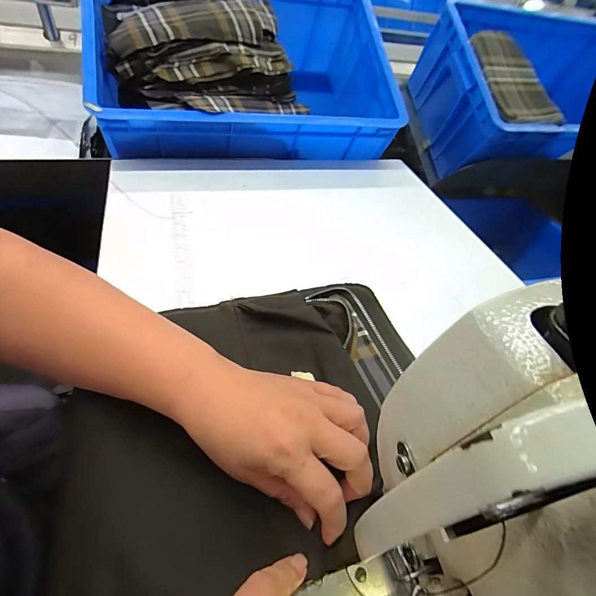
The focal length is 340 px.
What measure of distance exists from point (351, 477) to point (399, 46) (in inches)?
44.26

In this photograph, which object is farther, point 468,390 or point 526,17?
point 526,17

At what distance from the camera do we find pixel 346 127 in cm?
60.0

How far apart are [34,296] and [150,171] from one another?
34.7 cm

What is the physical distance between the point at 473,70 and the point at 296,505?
2.866 feet

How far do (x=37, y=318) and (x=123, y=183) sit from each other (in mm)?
326

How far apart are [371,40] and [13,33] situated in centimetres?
75.7

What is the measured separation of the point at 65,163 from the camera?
52.6cm

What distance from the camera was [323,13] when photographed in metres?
0.734

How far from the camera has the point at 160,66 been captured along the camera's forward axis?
52.2 centimetres

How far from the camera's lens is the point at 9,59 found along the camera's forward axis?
0.713 metres

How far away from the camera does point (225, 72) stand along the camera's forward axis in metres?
0.558

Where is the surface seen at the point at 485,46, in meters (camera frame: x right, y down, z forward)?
(0.425, -0.571, 0.768)

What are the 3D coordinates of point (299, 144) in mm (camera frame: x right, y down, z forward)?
(4, -280, 619)

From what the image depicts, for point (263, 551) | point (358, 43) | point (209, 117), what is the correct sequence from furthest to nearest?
point (358, 43) → point (209, 117) → point (263, 551)

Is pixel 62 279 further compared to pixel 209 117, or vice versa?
pixel 209 117

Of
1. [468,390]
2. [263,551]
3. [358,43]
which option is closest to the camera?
[468,390]

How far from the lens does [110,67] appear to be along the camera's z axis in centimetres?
54.6

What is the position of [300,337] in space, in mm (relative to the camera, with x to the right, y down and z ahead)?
(3, 39, 333)

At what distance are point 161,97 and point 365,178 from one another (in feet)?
1.196

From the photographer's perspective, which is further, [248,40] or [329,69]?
[329,69]

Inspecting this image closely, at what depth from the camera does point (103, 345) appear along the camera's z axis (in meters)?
0.250

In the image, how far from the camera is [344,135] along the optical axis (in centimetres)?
61.6
